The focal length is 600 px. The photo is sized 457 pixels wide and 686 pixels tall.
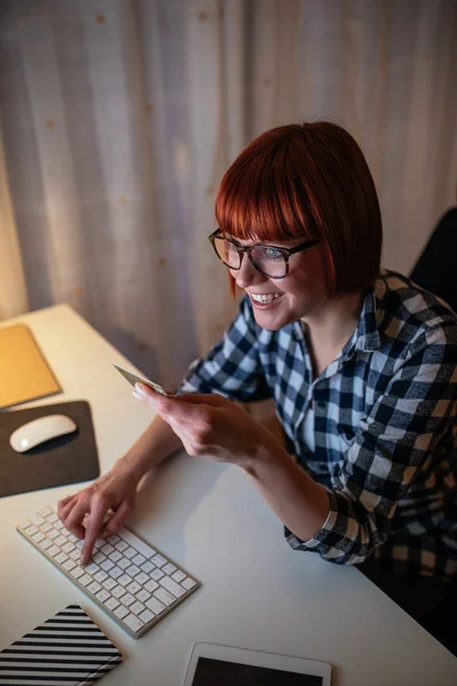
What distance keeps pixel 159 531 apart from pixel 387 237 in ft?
4.86

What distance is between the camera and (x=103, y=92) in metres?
1.39

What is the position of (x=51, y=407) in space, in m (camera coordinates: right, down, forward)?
(-0.33, 0.12, 1.12)

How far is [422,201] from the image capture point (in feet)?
6.66

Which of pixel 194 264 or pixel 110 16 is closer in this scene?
pixel 110 16

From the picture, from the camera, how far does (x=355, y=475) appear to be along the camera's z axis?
0.83 m

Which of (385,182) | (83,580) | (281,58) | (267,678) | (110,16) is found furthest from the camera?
(385,182)

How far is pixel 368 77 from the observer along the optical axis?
1748 millimetres

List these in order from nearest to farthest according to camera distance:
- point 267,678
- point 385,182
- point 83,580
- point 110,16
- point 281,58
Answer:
point 267,678 → point 83,580 → point 110,16 → point 281,58 → point 385,182

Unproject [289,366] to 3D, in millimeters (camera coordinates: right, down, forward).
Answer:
(108, 41, 1059)

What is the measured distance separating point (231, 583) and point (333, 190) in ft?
1.72

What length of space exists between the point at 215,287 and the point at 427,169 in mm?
852

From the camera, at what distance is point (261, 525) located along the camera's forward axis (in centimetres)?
85

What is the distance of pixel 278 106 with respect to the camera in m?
1.66

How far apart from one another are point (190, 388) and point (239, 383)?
9 centimetres

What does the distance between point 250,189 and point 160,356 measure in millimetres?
999

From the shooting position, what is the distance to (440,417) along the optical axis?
0.84m

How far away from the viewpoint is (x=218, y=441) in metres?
0.72

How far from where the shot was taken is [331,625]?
2.30 feet

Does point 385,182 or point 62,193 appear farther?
point 385,182

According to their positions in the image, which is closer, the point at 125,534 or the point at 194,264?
the point at 125,534

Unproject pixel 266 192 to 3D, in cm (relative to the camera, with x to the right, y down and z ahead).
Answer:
(5, -20, 80)

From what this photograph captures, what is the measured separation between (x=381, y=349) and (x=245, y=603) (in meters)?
0.41
